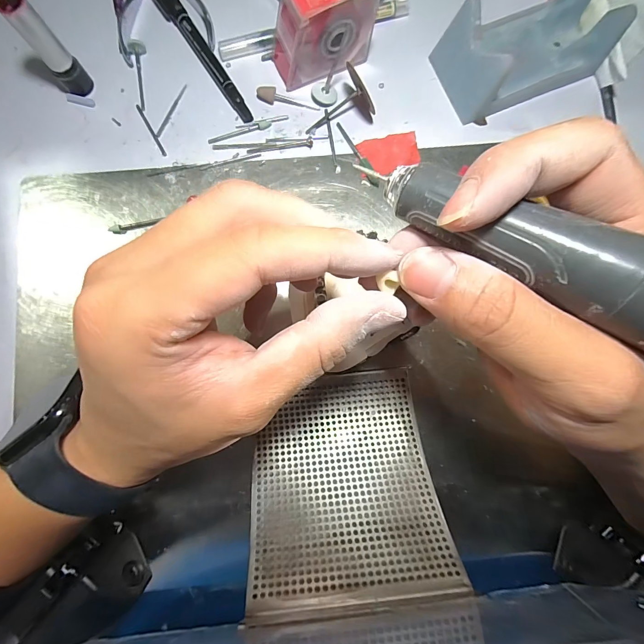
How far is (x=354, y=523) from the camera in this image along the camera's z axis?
176mm

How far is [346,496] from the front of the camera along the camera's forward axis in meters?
0.185

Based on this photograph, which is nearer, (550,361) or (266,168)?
(550,361)

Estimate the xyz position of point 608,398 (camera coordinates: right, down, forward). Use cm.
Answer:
(7.9, 2.1, 9.6)

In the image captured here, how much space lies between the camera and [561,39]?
0.783ft

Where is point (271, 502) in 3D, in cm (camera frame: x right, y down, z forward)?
(-2.7, 9.7, 18.3)

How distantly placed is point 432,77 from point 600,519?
305 mm

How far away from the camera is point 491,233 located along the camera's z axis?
10.3 centimetres

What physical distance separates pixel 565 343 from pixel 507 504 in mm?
165

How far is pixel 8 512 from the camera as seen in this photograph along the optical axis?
0.131 m

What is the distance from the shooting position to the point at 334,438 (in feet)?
0.659

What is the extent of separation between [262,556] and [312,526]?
0.027m

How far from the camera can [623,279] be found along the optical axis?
8.9cm

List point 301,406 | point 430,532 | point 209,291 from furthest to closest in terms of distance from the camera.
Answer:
1. point 301,406
2. point 430,532
3. point 209,291

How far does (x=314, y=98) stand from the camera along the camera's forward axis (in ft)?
0.761

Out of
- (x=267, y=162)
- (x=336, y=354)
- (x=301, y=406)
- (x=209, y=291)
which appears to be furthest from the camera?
(x=267, y=162)

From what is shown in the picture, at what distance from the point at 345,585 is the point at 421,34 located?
0.353 m

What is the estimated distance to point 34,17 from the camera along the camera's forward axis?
0.177 meters

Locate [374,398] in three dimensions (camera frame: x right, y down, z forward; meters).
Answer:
(0.032, 0.047, 0.209)

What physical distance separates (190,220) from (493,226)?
0.307 feet

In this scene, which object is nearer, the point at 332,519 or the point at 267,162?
the point at 332,519

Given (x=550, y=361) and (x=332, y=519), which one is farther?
(x=332, y=519)

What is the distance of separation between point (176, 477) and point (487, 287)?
23.0 centimetres
